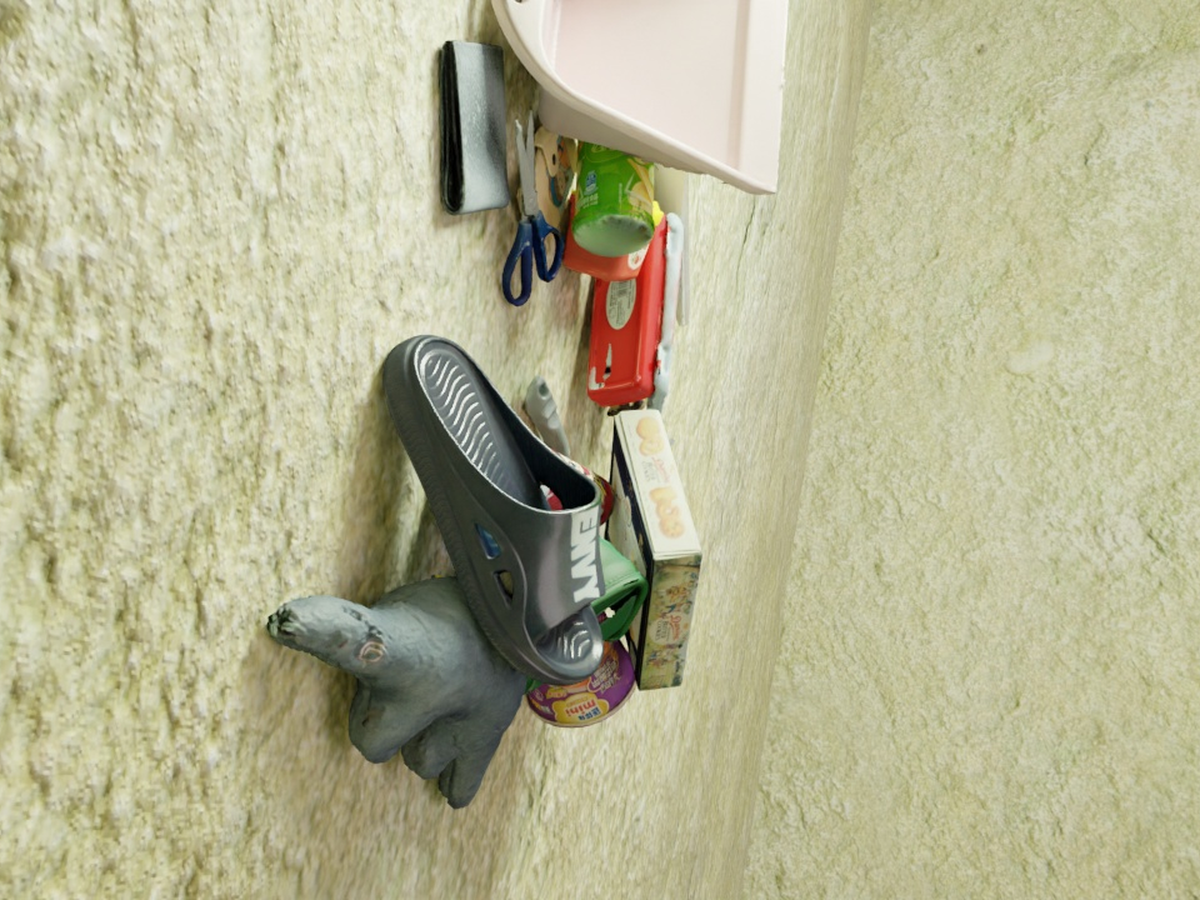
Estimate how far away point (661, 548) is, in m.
1.010
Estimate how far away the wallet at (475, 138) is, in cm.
84.3
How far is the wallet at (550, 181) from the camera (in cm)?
98.2
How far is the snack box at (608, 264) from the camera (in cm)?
107.8
